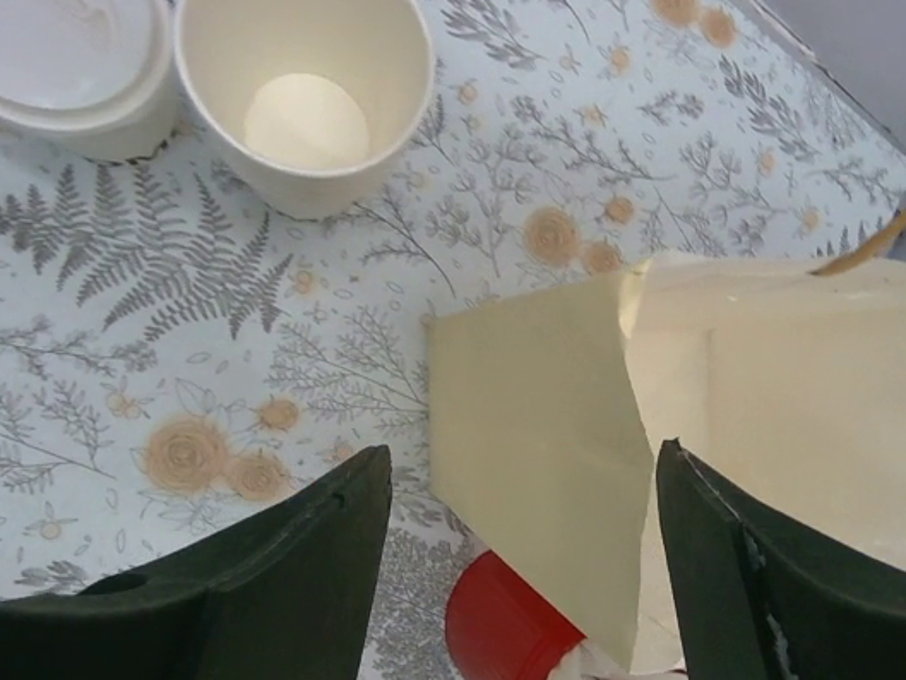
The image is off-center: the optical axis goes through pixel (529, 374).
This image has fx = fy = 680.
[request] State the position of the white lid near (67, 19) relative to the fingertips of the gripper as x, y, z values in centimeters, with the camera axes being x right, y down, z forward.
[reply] -18.3, -16.0, 11.6
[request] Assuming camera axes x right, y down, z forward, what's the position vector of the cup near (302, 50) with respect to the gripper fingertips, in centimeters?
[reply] -10.3, -16.8, 15.8
